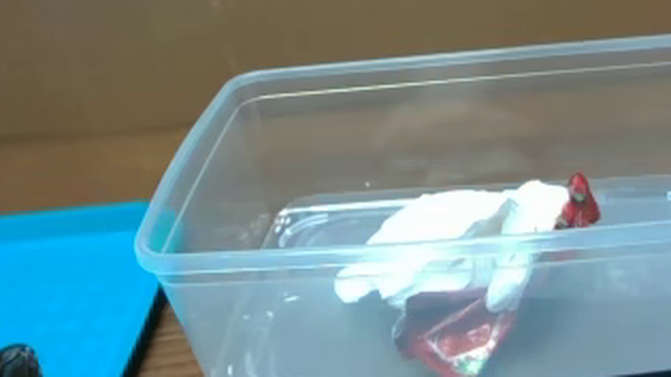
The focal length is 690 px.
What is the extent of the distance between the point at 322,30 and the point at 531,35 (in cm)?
18.2

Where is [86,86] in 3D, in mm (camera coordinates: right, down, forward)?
(-229, -95, 647)

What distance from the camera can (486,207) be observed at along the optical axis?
329mm

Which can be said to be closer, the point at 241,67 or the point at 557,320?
the point at 557,320

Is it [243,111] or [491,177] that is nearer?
[243,111]

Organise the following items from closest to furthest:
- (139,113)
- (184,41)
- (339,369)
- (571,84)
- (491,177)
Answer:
(339,369) < (571,84) < (491,177) < (184,41) < (139,113)

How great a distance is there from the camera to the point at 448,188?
1.504 feet

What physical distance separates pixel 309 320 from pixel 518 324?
0.281 feet

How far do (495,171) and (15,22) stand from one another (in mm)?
445

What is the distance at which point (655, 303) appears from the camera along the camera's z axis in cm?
26.9

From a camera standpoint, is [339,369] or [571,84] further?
[571,84]

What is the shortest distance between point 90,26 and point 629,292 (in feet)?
1.688

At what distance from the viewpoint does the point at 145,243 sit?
0.290m

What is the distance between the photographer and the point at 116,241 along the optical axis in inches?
19.36

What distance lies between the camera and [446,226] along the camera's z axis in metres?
0.341

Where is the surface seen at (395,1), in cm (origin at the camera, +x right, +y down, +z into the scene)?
(5.2, -16.0, 57.9)

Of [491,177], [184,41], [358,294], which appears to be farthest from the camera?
[184,41]

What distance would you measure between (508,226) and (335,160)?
0.153 metres

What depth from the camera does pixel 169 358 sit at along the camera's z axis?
385 millimetres

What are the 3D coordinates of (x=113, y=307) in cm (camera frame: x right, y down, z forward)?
(-13.2, 7.1, 42.8)

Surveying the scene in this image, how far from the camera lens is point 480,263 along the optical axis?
261mm

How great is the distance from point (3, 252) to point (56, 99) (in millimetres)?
203

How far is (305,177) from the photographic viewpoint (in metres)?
0.460
